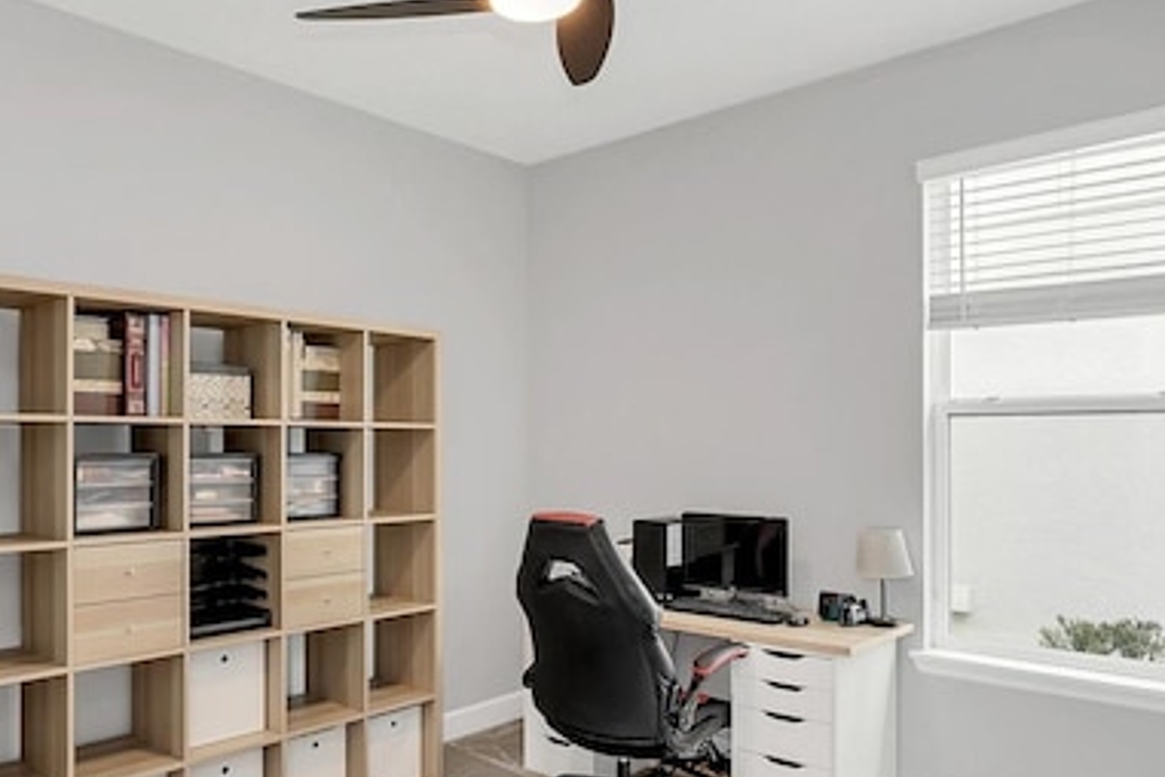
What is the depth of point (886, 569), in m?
3.324
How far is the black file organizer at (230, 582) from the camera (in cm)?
323.6
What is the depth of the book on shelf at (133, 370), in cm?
287.3
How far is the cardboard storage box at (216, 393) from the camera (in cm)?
312.5
